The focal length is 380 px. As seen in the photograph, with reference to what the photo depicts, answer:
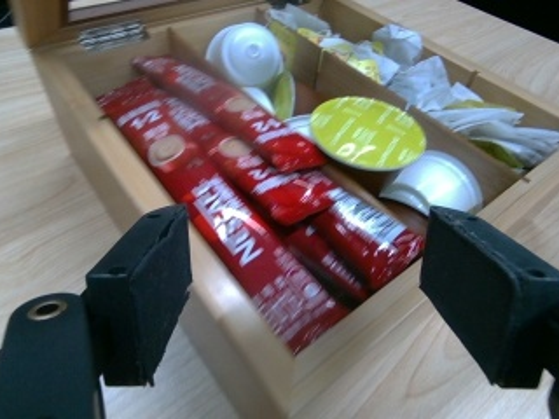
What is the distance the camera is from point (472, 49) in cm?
43.3

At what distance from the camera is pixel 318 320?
127 millimetres

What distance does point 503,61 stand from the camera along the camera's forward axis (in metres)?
0.42

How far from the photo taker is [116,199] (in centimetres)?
17.9

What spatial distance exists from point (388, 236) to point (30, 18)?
0.653ft

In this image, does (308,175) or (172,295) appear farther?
(308,175)

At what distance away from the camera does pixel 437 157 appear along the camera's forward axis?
0.20 m

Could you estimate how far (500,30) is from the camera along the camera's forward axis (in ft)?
1.57

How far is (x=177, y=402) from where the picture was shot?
168 mm

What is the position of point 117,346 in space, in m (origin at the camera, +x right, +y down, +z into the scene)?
(-0.028, 0.023, 0.064)

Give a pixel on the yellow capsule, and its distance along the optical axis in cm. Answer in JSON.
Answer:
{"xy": [367, 131], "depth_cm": 17.0}

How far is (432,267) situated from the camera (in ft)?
0.29

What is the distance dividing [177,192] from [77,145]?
104mm

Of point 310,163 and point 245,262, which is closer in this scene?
point 245,262

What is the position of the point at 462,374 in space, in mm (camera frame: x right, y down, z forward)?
(91, 82, 189)

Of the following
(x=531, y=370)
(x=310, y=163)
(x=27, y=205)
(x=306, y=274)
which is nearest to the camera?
(x=531, y=370)

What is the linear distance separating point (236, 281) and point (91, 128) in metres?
0.10

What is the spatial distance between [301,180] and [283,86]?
10.3 centimetres

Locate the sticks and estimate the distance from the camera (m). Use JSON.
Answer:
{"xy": [250, 201], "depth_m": 0.149}
